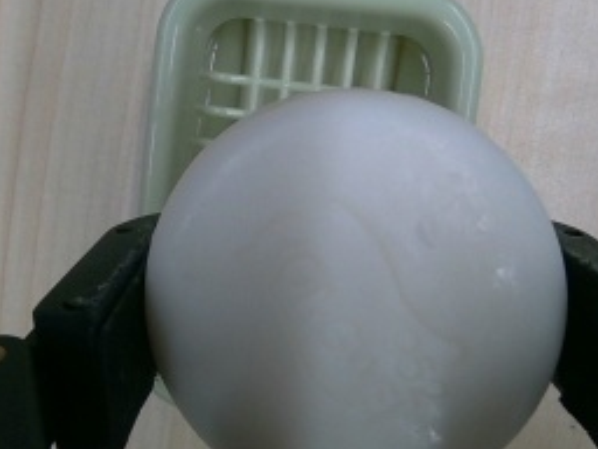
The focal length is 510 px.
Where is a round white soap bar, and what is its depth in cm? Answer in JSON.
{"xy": [356, 277], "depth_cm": 6.7}
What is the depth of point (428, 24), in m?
0.12
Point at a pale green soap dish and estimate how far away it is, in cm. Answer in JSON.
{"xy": [274, 33], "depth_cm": 14.0}
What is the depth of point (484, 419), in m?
0.07
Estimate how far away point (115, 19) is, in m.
0.16
